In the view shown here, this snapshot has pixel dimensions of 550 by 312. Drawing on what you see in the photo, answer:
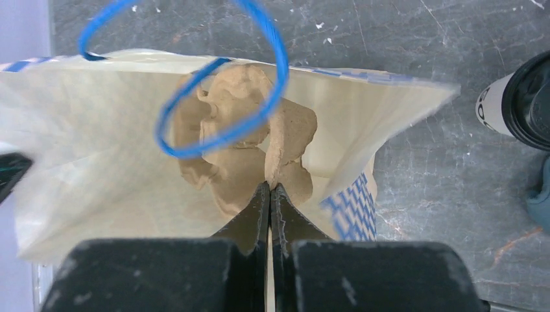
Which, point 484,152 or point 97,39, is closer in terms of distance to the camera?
point 484,152

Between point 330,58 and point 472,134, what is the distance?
0.687 feet

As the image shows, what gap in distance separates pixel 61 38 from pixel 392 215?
651 mm

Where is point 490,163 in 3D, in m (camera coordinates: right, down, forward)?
(0.276, 0.008, 0.353)

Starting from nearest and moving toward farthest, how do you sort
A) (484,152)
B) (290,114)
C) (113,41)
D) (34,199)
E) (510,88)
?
(290,114) < (34,199) < (510,88) < (484,152) < (113,41)

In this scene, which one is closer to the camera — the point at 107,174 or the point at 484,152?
the point at 107,174

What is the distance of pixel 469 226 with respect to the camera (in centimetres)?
36.9

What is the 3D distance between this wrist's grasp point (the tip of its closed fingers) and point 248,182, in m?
0.031

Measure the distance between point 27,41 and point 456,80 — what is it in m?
0.760

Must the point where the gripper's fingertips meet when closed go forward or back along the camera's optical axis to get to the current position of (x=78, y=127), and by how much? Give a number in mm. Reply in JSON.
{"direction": "forward", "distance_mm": 88}

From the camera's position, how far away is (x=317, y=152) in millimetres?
416

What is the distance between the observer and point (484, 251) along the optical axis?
1.204 ft

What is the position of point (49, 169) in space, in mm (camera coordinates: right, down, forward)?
(-180, 10, 223)

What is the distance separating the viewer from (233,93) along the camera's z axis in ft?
0.538

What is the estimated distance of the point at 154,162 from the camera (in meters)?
0.311

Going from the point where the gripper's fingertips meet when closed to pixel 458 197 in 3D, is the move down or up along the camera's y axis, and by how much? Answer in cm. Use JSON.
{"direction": "down", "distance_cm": 3.7}

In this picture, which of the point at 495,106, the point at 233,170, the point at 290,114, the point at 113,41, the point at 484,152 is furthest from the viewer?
the point at 113,41

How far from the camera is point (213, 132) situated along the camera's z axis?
18.0 cm

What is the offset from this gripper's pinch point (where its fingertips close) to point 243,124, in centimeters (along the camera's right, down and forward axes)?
(-1.7, -3.6, 2.1)

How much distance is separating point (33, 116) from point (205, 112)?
5.20 inches

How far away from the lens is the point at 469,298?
0.030 metres

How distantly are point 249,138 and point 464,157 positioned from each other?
0.321m

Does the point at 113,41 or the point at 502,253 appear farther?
the point at 113,41

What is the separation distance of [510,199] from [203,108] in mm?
392

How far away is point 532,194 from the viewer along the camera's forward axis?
1.059ft

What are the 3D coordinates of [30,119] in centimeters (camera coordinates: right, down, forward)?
(-17.9, -2.8, 20.5)

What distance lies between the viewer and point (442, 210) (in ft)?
1.232
